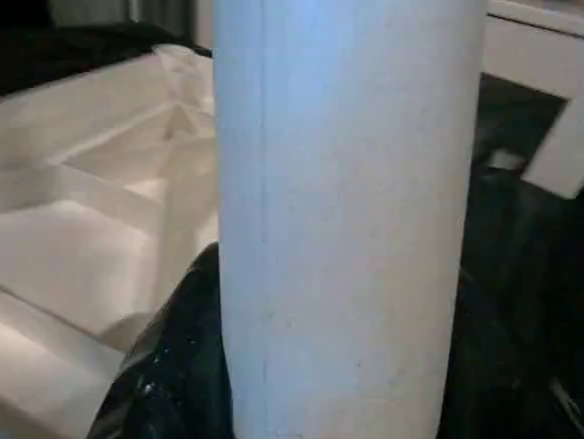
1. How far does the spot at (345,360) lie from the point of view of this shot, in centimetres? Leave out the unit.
6.3
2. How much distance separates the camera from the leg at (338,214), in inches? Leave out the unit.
2.3
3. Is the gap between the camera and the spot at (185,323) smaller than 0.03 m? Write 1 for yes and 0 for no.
0
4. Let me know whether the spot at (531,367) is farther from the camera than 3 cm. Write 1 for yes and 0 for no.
1
